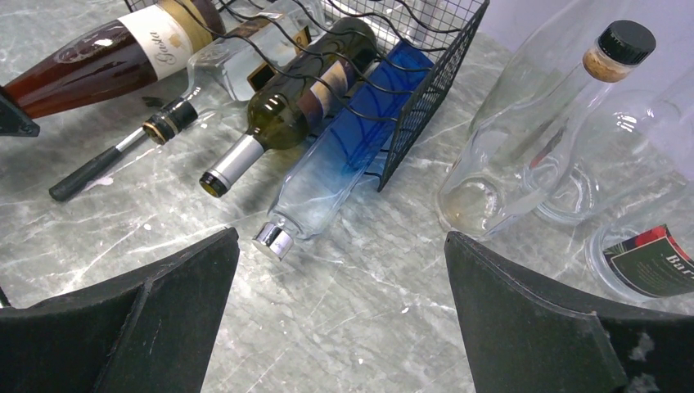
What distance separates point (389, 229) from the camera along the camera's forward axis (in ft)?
1.347

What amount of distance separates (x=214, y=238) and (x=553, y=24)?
0.364m

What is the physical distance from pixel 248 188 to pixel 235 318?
0.145 meters

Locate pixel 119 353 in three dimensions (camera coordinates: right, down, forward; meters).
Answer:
(-0.050, 0.034, 0.076)

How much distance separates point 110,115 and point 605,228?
633 millimetres

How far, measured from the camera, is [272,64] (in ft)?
1.363

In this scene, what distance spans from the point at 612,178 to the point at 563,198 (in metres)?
0.078

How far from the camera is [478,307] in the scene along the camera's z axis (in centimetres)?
10.9

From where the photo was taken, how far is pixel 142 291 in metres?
0.085

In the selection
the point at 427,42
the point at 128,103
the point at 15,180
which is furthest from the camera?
the point at 427,42

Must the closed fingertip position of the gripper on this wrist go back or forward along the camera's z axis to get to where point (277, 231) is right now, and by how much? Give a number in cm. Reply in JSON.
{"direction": "forward", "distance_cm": 17.9}

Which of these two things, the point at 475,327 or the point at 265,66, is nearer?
the point at 475,327

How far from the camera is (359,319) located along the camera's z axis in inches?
14.28

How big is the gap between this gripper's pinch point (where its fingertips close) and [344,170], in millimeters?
220

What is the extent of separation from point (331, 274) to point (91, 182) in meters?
0.293

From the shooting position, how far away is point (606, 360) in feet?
0.176

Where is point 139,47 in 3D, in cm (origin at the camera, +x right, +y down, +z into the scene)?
(-24.2, -16.6, 39.8)

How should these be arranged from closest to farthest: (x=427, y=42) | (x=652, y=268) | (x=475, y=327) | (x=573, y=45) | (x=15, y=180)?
(x=475, y=327) → (x=573, y=45) → (x=652, y=268) → (x=15, y=180) → (x=427, y=42)

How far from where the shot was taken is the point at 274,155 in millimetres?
440

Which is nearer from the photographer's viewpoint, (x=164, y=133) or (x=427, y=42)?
(x=164, y=133)

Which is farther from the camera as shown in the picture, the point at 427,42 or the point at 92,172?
the point at 427,42

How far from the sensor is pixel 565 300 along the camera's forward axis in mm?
75

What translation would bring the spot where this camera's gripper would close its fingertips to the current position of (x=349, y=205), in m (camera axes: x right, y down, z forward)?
(0.001, -0.007, 0.270)

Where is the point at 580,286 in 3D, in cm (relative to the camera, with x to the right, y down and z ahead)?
(26.1, 10.6, 40.4)

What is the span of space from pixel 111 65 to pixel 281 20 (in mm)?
198

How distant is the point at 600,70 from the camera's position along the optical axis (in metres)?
0.220

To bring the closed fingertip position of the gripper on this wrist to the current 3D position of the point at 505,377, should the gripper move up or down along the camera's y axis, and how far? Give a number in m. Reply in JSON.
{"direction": "down", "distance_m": 0.028}
